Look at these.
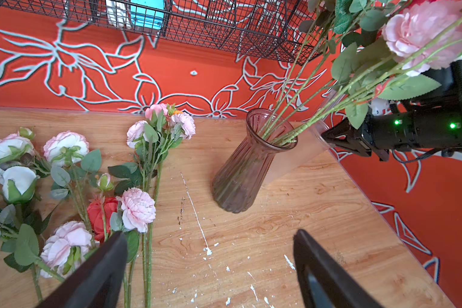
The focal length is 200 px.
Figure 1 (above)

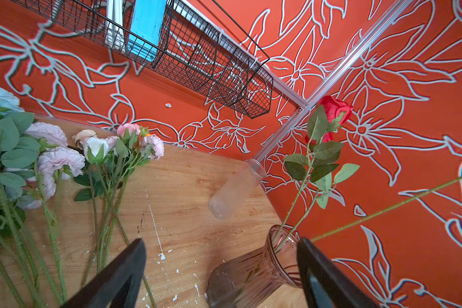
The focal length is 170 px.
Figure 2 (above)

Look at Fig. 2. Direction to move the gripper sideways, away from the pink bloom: right.
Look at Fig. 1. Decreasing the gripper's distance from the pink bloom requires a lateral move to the left.
